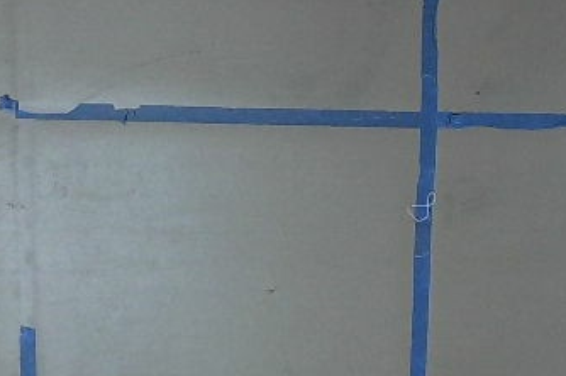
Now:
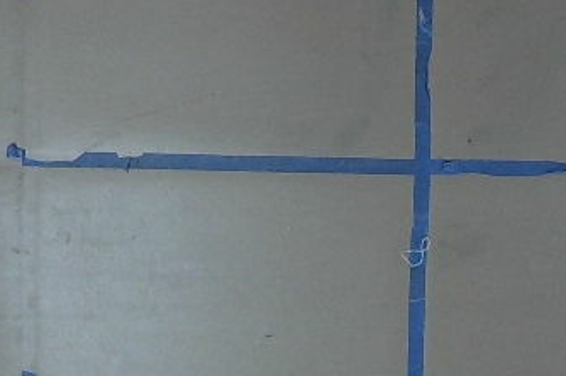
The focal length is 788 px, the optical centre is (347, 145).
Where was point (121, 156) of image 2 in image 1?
[117, 108]
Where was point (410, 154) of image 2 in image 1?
[416, 107]
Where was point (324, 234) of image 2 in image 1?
[327, 189]
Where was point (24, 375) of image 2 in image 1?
[23, 330]
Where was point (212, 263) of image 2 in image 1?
[213, 218]
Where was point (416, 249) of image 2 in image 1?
[421, 204]
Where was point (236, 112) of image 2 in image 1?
[236, 63]
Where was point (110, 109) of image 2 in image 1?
[106, 59]
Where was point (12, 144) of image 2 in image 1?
[5, 96]
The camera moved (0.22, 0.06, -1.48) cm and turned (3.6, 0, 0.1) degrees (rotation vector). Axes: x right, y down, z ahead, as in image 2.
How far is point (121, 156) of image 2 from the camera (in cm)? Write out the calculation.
Match in image 1: (117, 108)
Lens distortion: small
Without the rotation = (117, 108) rotated by (-3.6, 0, -0.1) degrees = (117, 158)
Shift in x = 117 − 121 = -4 px, too small to triangulate
Estimated depth ≈ 49.2 cm
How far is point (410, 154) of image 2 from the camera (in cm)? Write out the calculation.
Match in image 1: (416, 107)
Lens distortion: small
Without the rotation = (416, 107) rotated by (-3.6, 0, -0.1) degrees = (416, 156)
Shift in x = 416 − 410 = 6 px, too small to triangulate
Estimated depth ≈ 49.1 cm
